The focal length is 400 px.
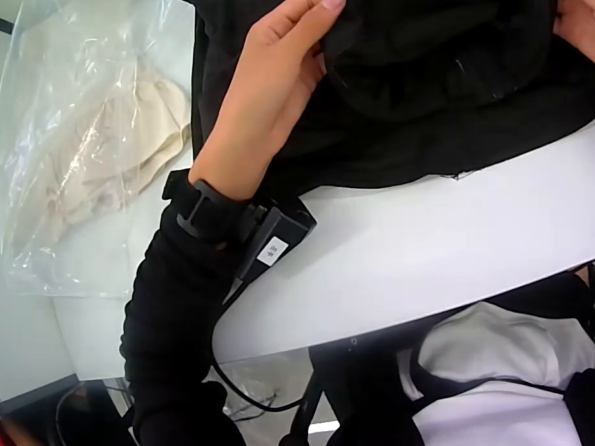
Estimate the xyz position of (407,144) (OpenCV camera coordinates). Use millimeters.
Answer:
(77, -56, 269)

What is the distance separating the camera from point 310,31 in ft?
0.713

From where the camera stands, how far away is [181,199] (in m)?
0.258

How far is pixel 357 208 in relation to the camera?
290 millimetres

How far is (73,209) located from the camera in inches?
14.42

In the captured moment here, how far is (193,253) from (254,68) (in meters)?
0.128

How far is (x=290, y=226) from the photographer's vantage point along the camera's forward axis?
0.880 ft

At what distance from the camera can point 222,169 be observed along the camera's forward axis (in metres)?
0.243

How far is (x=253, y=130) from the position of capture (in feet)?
0.771

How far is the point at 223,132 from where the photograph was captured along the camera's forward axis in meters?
0.236

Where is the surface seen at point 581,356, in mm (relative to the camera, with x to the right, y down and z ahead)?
(288, 150, 321)

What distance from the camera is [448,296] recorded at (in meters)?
0.275

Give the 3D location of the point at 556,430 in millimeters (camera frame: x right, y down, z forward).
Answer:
(161, 146, 197)
